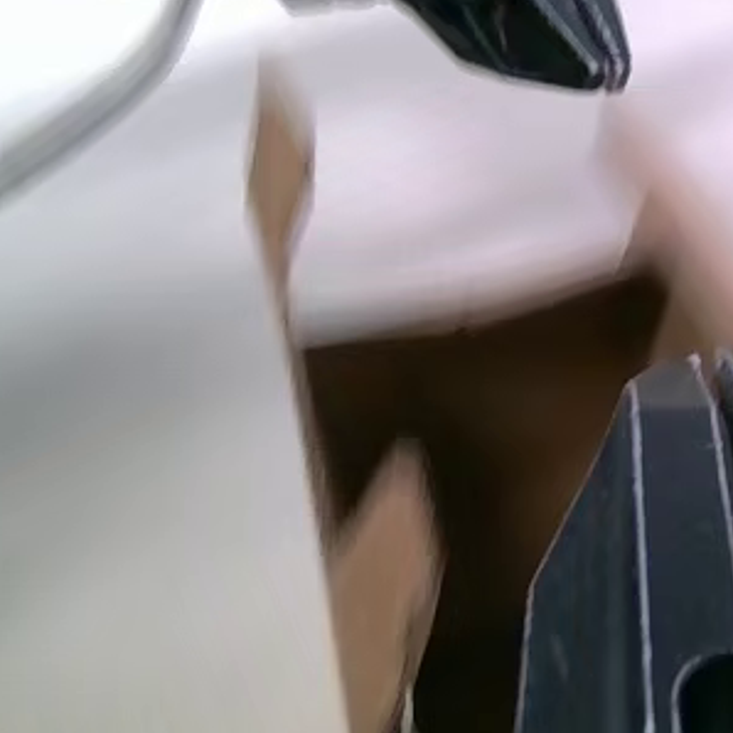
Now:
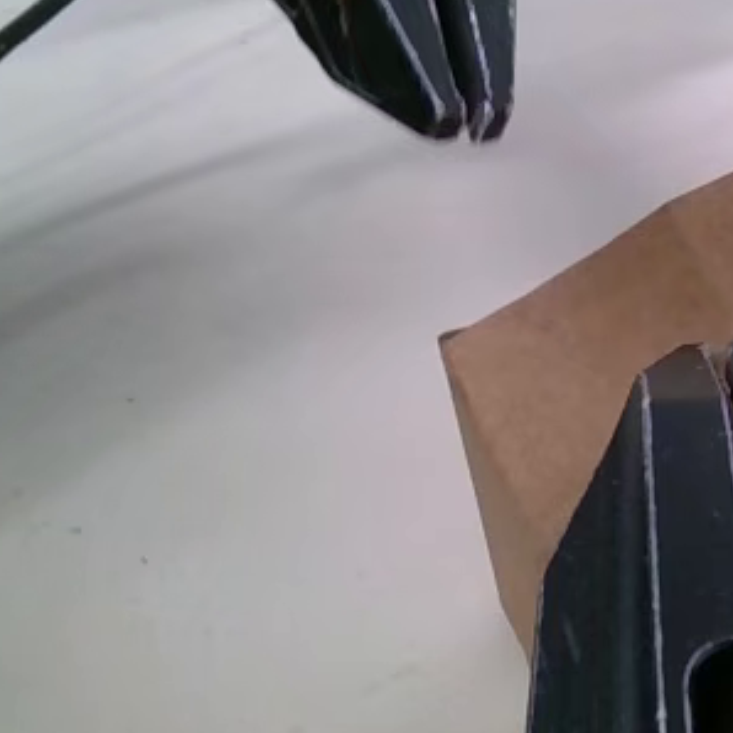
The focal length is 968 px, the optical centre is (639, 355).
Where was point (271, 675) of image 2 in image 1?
[157, 665]
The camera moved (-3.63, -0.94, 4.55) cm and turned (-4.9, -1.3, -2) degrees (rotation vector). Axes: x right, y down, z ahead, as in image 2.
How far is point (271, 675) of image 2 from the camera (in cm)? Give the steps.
Same point in image 1: (157, 665)
Lens distortion: too large to triangulate
Depth ≈ 15.8 cm
